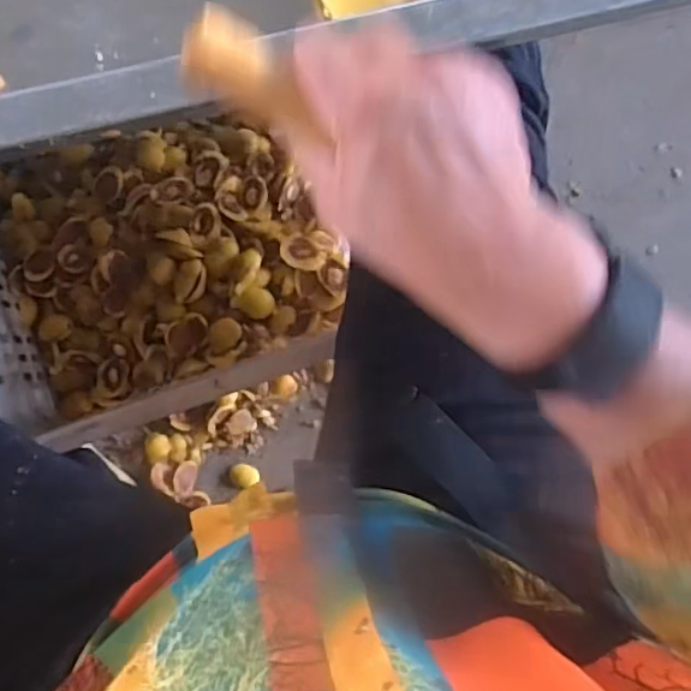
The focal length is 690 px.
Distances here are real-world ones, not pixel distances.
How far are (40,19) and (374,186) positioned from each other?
24.9 centimetres

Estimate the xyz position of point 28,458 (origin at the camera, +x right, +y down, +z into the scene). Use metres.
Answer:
(-0.194, 0.068, 0.402)

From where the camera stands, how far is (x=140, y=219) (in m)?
0.65

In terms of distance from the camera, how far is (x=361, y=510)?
36.0cm

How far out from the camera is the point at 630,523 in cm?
27.7

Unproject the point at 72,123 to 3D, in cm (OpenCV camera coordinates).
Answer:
(-12.9, -10.4, 31.0)

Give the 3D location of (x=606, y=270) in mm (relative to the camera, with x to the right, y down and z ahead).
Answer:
(87, -26, 248)

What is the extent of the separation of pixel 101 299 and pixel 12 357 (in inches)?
3.96

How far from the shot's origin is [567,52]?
80.8cm

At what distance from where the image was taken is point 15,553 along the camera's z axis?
363 millimetres

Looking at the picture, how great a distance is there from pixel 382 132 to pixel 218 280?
0.42 metres

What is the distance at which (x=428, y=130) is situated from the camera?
229 millimetres

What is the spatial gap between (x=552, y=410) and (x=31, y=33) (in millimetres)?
327

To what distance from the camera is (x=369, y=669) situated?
24.2 centimetres

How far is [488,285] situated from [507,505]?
193 millimetres

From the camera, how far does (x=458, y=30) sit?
1.122 ft

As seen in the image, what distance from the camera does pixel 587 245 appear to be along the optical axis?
251 millimetres
